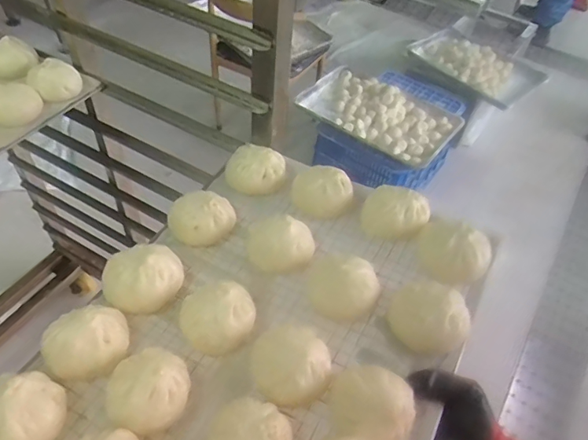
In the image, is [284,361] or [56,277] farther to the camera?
[56,277]

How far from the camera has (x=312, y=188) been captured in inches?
23.96

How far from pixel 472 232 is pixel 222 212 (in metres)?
0.296

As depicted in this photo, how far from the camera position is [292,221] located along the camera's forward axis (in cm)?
55.9

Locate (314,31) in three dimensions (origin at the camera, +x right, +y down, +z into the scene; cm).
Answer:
(8.0, -75.7, 189.6)

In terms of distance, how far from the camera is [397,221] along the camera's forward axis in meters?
0.578

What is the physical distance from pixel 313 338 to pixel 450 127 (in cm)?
144.0

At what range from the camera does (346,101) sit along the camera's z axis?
1848 mm

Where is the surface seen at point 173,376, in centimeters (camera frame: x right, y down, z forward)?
(-11.4, 14.9, 44.9)

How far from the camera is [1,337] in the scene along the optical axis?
1.430 m

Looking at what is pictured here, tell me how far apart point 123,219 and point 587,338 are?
1523 mm

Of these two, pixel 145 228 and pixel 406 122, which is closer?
pixel 145 228

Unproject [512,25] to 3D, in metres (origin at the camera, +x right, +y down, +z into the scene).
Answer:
(1.067, -0.951, 2.315)

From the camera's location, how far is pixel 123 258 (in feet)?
1.735

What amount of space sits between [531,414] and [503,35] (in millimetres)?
1858

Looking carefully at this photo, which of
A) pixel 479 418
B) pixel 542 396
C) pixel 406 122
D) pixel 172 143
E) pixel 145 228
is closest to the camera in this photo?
pixel 479 418

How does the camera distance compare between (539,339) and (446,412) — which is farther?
(539,339)

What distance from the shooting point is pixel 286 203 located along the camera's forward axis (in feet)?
2.149

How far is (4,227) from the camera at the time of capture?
6.145 feet

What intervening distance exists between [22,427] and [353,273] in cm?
33.4

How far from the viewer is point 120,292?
0.510m

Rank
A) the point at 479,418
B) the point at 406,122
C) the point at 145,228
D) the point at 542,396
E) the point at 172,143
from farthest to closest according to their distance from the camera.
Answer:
1. the point at 406,122
2. the point at 542,396
3. the point at 145,228
4. the point at 172,143
5. the point at 479,418

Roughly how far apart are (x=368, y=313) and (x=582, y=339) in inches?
55.88
